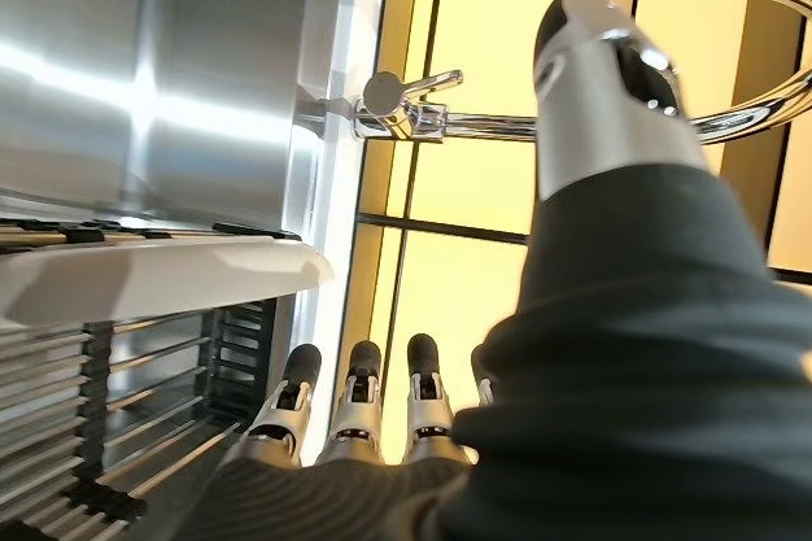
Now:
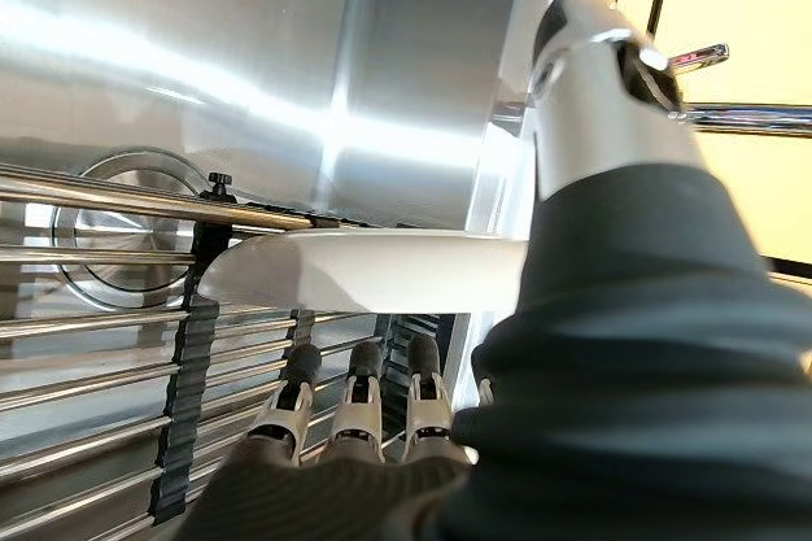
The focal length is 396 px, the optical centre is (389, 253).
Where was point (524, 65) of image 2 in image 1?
[322, 72]
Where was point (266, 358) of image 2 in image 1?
[62, 372]
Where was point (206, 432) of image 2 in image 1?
out of view
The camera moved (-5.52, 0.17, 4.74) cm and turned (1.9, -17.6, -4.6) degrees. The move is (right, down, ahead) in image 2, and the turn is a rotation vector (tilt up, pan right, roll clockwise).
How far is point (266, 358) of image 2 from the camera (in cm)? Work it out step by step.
In image 1: (62, 372)
Lens distortion: small
Without the rotation = (62, 372) rotated by (-1.9, 17.6, 4.6) degrees = (221, 347)
Shift in x = 221 - 266 = -45 px
Pixels from centre = 221 - 389 = -168 px
Depth = (focal length * move right - pixels from centre * move ahead) / shift = (396 * (-5.52) - (-168) * 4.74) / (-45) = (-2185.92 - (-796.32)) / (-45) = -1389.6 / (-45) = 30.9 cm
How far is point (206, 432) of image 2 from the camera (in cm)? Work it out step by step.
In image 1: out of view, so can't triangulate
Depth by eye ≈ 29.1 cm
